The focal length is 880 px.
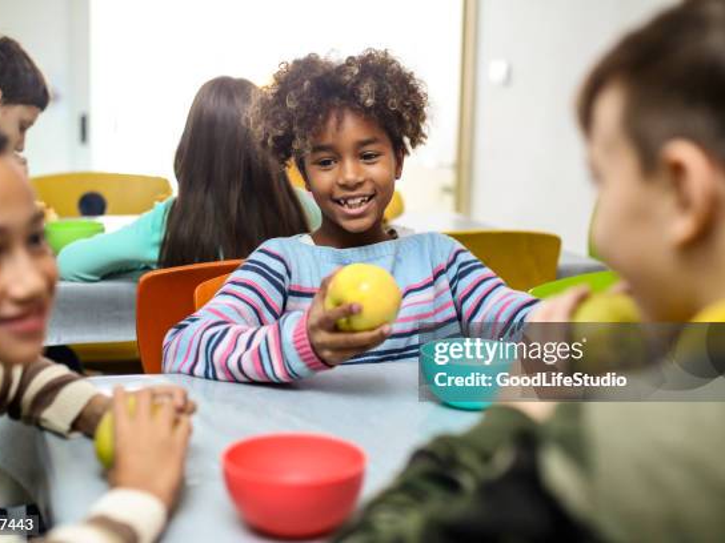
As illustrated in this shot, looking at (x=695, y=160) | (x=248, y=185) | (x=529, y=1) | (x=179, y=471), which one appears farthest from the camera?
(x=529, y=1)

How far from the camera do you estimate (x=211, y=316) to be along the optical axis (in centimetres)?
131

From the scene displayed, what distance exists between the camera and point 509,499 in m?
0.51

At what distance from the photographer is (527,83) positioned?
4.51 meters

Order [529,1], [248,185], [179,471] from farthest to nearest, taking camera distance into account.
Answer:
1. [529,1]
2. [248,185]
3. [179,471]

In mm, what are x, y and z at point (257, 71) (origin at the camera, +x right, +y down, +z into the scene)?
(-558, -1069, 4658)

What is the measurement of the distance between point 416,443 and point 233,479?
292 mm

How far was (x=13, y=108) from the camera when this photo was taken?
7.89 feet

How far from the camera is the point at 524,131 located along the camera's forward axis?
4.52m

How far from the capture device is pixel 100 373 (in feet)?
8.75

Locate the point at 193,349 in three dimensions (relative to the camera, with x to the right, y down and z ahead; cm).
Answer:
(-24, 11, 125)

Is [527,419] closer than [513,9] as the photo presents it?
Yes

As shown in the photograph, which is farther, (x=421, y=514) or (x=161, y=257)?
(x=161, y=257)

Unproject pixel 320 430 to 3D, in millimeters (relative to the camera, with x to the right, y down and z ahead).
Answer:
(-49, 187, 1028)

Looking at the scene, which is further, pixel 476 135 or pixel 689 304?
pixel 476 135

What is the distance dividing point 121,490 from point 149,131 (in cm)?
407

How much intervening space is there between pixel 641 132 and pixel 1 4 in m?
4.45

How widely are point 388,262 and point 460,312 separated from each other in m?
0.15

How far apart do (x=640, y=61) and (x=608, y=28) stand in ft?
11.7

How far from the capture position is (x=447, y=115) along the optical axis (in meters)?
4.99

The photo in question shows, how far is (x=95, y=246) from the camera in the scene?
2035mm

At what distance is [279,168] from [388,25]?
3041mm

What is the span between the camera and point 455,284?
1554 mm
